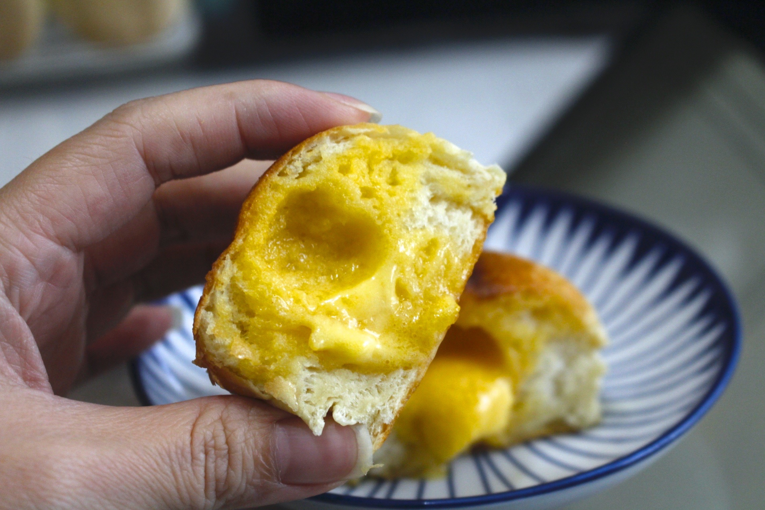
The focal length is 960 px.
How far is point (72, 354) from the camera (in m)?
0.21
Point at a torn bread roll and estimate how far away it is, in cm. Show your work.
Position in the image: (345, 273)
Edges: (255, 397), (446, 142)
Span in pixels = sqrt((446 - 255)^2 + (397 - 142)^2) = 319 px
Real span: about 5.5 cm
Depth = focal length * real span / span in pixels = 960 * 5.5 / 319 = 16.6 cm
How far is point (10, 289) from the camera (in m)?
0.16
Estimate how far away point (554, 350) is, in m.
0.22
